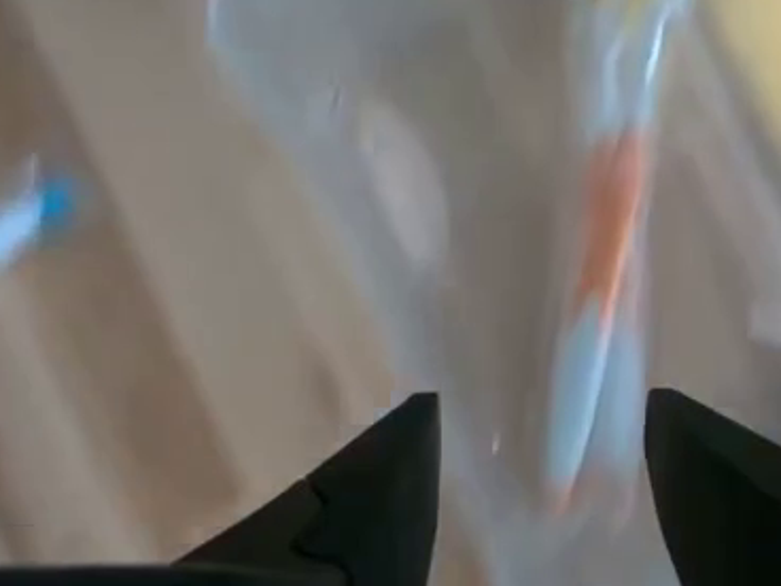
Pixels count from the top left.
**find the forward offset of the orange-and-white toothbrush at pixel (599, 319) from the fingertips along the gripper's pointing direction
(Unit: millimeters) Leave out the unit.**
123

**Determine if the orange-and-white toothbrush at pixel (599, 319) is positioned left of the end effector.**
no

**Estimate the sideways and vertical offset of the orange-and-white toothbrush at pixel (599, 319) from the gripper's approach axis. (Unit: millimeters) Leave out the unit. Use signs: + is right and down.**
[27, 35]

